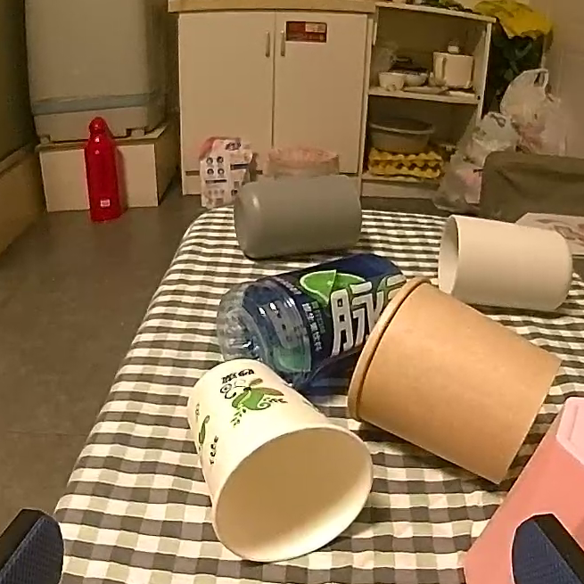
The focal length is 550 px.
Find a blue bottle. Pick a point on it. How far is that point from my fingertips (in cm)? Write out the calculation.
Where the fingertips would meet: at (284, 504), depth ≈ 13.1 cm
Blue bottle: at (303, 324), depth ≈ 29.2 cm
Forward = object depth - fingertip depth = 29.2 - 13.1 = 16.1 cm
Right of the fingertips ≈ 1.0 cm
Down from the fingertips ≈ -5.4 cm
Distance = √(forward² + right² + down²) = √(16.1² + 1.0² + (-5.4)²) = 17.0 cm
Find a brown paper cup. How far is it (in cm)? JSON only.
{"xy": [447, 380], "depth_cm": 24.6}
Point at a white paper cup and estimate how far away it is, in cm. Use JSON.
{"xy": [491, 263], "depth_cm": 39.0}
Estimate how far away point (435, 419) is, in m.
0.252
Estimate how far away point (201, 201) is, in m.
2.035
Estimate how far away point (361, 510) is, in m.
0.238
